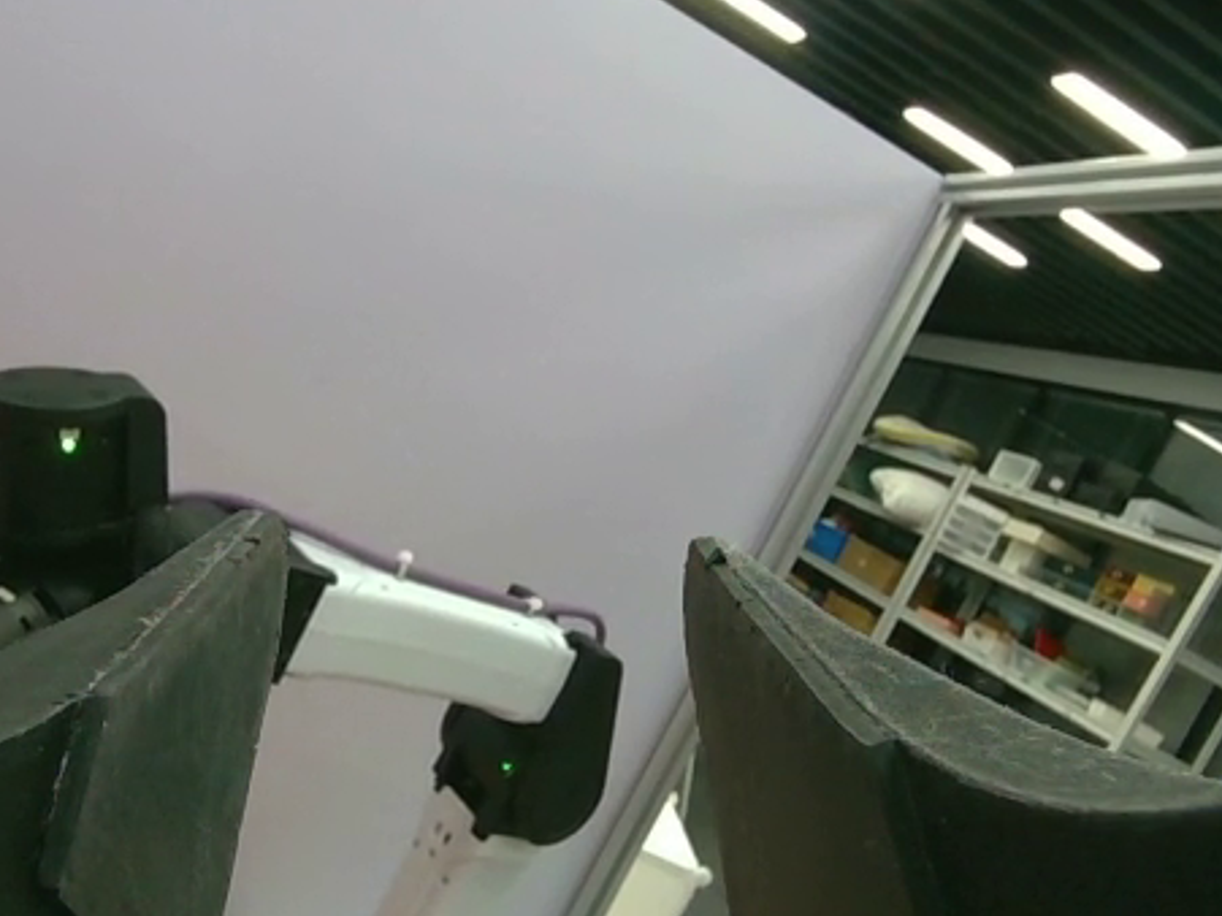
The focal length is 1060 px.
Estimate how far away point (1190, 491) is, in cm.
468.0
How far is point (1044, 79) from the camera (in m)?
3.230
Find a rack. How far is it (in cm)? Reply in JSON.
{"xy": [1190, 692], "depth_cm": 427.8}
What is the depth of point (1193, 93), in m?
2.888
